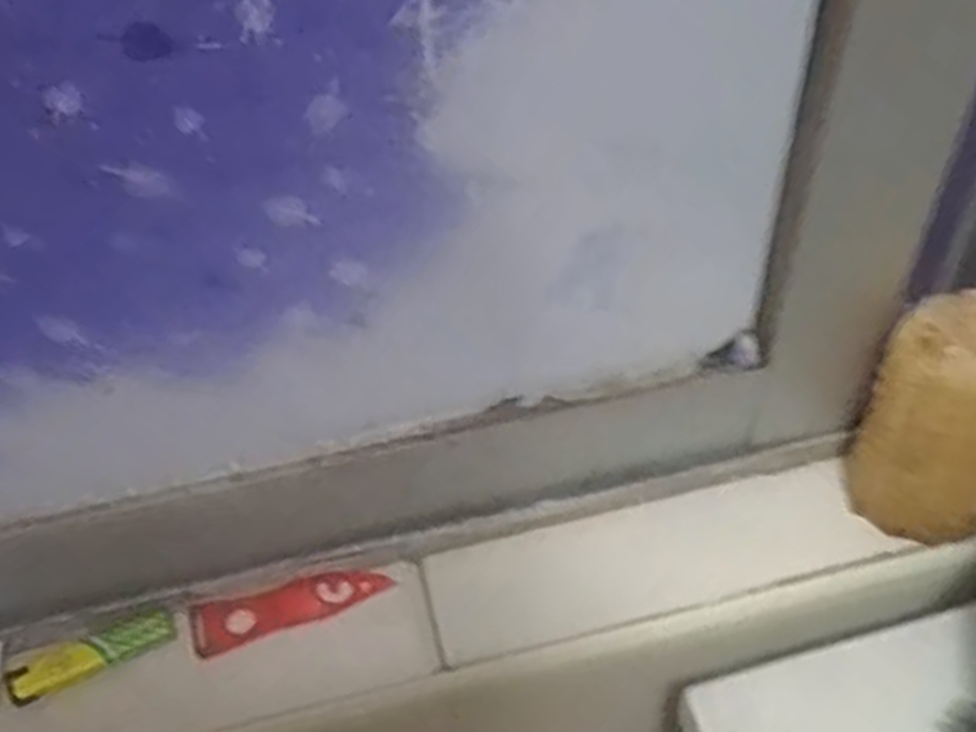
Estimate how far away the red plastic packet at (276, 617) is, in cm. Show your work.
Endpoints: (190, 636), (395, 582)
Real span ≈ 11.1 cm
Span in the image = √((395 − 190)² + (636 − 582)²) = 212 px
Focal length ≈ 1040 px
Depth = focal length × real span / span in the image = 1040 × 11.1 / 212 = 54.5 cm
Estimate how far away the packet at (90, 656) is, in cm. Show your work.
Endpoints: (3, 689), (176, 619)
Real span ≈ 9.3 cm
Span in the image = √((176 − 3)² + (689 − 619)²) = 187 px
Depth = focal length × real span / span in the image = 1040 × 9.3 / 187 = 51.7 cm
